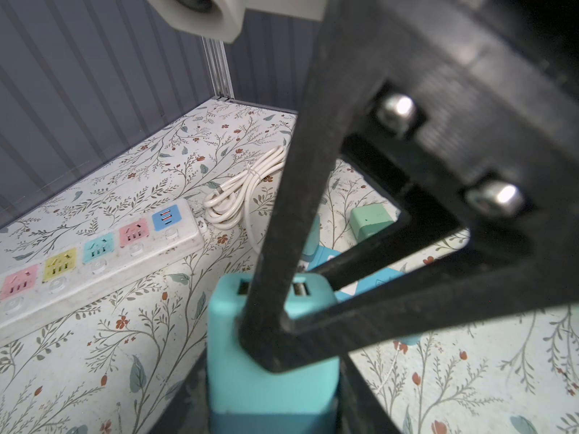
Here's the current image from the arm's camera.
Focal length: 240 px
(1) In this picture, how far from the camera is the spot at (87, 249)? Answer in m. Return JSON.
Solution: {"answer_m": 0.279}
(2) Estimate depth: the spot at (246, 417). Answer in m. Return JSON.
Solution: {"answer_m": 0.072}
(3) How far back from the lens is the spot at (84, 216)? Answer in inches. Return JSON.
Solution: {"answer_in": 14.3}
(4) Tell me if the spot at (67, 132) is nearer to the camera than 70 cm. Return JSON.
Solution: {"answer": true}
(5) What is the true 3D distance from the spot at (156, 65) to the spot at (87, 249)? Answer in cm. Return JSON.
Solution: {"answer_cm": 43.9}
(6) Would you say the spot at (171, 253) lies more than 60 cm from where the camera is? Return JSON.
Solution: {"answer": false}
